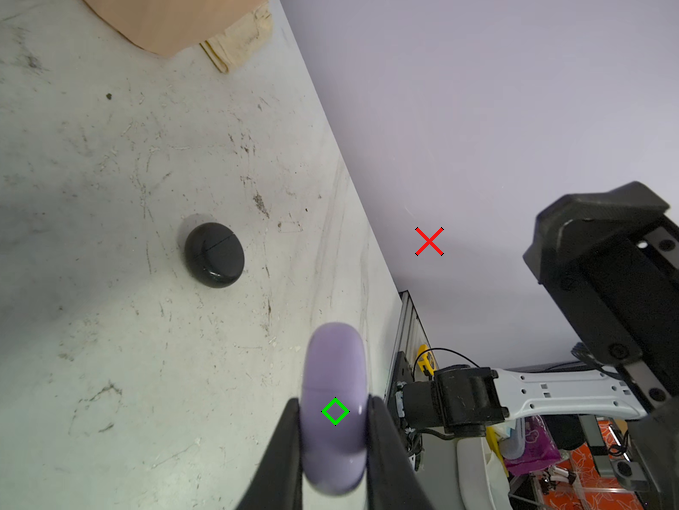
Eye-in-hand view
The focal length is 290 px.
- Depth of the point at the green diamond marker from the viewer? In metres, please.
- roughly 0.081 metres
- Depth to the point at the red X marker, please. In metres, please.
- roughly 0.701 metres
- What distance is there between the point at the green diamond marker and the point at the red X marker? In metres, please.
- roughly 0.661 metres
